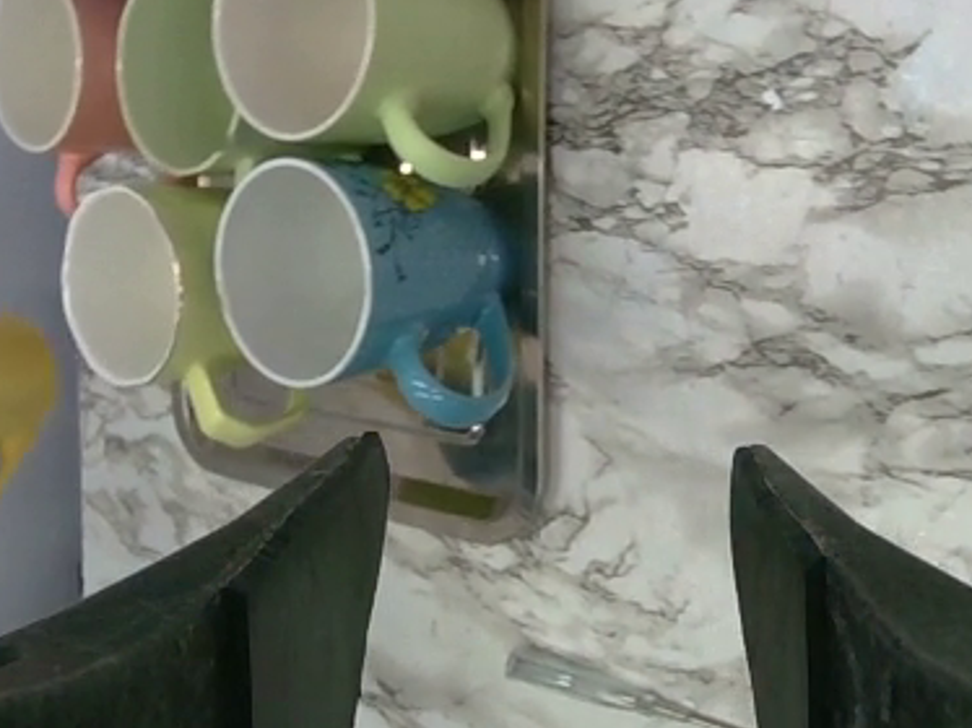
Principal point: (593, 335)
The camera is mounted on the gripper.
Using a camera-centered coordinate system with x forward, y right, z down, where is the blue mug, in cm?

[41.2, -11.4, -2.9]

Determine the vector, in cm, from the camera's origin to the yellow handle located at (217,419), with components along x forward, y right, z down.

[40.4, -14.9, 3.4]

